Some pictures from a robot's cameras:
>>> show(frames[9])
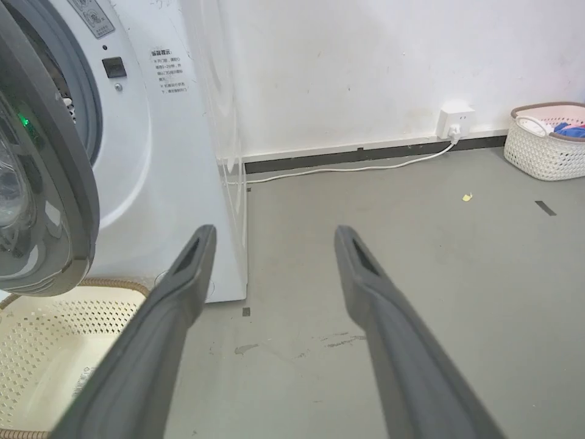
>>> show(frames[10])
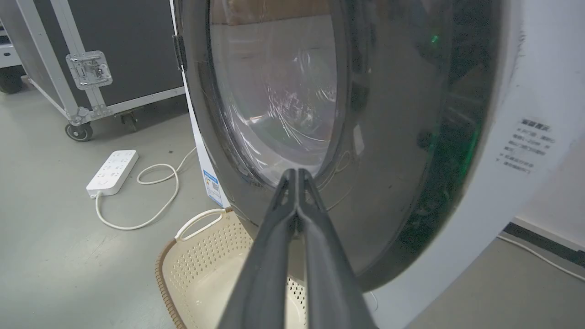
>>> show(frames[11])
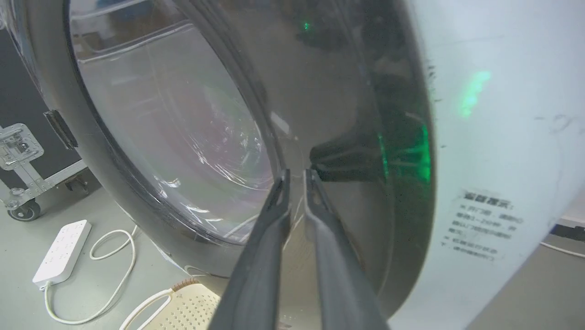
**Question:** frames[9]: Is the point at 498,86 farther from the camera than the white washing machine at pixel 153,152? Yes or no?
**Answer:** Yes.

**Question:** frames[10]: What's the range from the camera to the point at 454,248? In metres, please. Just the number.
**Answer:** 0.274

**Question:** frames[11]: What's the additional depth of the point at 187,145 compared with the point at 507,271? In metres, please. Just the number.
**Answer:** 0.167

